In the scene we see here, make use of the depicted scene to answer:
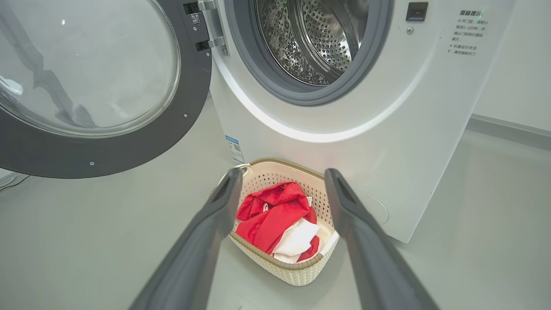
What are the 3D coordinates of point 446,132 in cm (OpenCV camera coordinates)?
(24.6, -5.7, 29.6)

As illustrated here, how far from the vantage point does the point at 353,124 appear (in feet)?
1.31

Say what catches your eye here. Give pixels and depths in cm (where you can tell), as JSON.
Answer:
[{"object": "hinge", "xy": [210, 30], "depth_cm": 46.7}, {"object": "steel drum", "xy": [318, 38]}]

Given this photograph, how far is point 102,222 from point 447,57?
92.1 centimetres

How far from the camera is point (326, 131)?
1.461ft

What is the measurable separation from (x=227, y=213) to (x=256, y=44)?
49.8 cm

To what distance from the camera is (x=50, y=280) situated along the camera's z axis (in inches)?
20.69

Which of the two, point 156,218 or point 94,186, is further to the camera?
point 94,186

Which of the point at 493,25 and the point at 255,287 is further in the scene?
the point at 255,287

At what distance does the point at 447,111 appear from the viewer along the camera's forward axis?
28.0cm

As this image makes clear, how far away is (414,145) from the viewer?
0.34 m

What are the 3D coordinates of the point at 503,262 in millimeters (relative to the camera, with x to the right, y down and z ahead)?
(501, 199, 432)

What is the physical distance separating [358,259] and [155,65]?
0.50 meters

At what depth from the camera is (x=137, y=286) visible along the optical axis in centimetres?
49.3

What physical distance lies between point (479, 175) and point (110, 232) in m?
1.14

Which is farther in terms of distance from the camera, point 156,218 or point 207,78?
point 156,218

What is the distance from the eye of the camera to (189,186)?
75.9cm

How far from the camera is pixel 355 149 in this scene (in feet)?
1.34
